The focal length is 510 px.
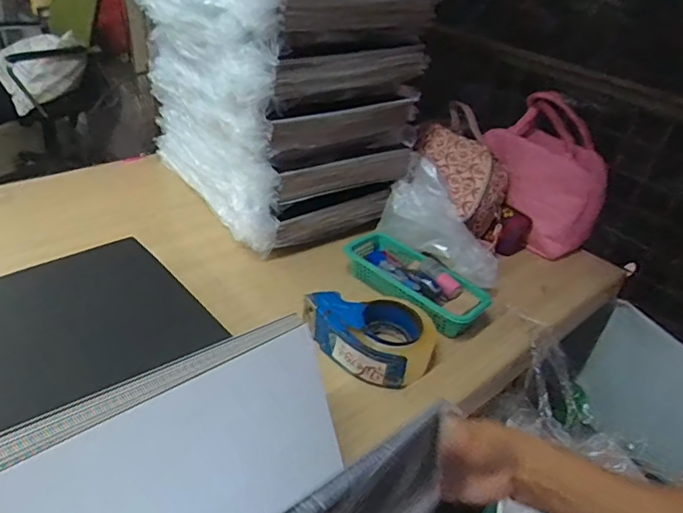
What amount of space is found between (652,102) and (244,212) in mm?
713

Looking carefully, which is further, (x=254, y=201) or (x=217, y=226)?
(x=217, y=226)

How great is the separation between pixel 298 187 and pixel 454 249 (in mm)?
272

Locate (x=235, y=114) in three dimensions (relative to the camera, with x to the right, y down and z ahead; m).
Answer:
(-0.152, -0.204, 0.734)

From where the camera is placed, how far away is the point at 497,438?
402mm

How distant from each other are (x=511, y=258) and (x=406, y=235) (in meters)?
0.26

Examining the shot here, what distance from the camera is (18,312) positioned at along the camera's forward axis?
594 millimetres

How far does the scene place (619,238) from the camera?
1.04 metres

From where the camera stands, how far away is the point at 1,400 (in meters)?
0.54

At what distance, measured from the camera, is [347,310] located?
663 millimetres

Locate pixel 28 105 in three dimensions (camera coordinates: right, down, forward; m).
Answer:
(-1.502, -0.721, 2.451)

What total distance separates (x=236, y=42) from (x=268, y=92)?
3.31 inches

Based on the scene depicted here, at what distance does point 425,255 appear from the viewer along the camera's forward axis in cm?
84.4

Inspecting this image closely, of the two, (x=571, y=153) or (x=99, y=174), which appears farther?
(x=99, y=174)

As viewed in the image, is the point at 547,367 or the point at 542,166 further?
the point at 542,166

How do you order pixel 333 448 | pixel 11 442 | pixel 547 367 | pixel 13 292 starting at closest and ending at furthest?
pixel 11 442
pixel 333 448
pixel 13 292
pixel 547 367

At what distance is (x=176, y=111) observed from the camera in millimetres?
977

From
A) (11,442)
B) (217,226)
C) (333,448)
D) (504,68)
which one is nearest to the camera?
(11,442)

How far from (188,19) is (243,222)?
32.5 centimetres

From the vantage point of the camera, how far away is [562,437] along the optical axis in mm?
699

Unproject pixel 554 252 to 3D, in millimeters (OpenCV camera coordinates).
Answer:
(403, -8, 968)

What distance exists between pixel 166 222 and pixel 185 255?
0.13 metres

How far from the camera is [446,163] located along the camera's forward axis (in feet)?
3.13
